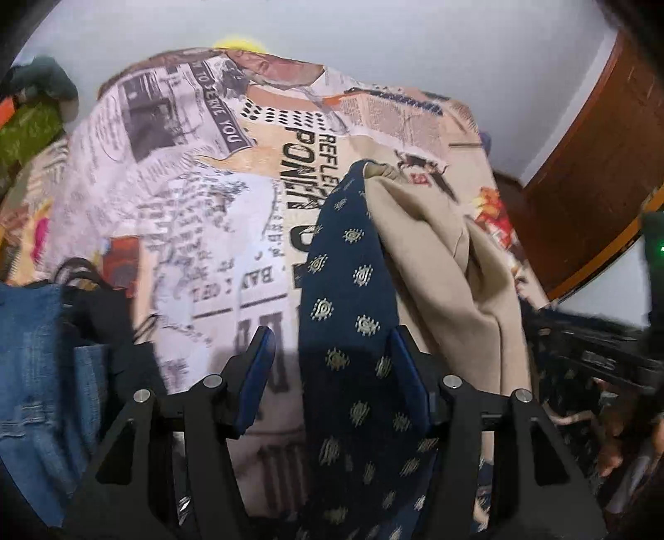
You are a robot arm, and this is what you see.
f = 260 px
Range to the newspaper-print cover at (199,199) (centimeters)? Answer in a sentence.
In this image, the depth of the newspaper-print cover at (199,199) is roughly 18 centimeters.

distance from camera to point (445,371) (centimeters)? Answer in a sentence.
Point (445,371) lies at roughly 8 centimeters from the camera.

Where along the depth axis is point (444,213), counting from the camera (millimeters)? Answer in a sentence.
The range from the camera to point (444,213) is 150 millimeters.

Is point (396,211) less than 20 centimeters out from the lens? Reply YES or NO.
YES

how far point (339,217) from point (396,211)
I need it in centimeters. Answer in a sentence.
The distance separating point (339,217) and point (396,211) is roughly 4 centimeters.

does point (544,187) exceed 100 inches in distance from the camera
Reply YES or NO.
NO

